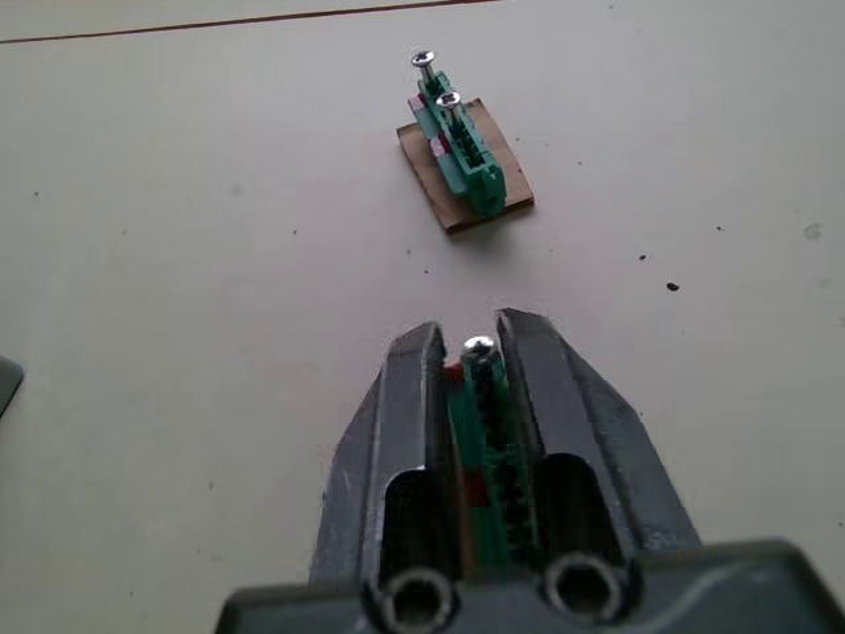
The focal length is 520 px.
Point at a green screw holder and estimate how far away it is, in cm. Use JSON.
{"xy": [470, 168], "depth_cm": 13.2}
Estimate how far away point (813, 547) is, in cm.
8.9
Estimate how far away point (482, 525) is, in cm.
8.5
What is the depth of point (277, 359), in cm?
12.7
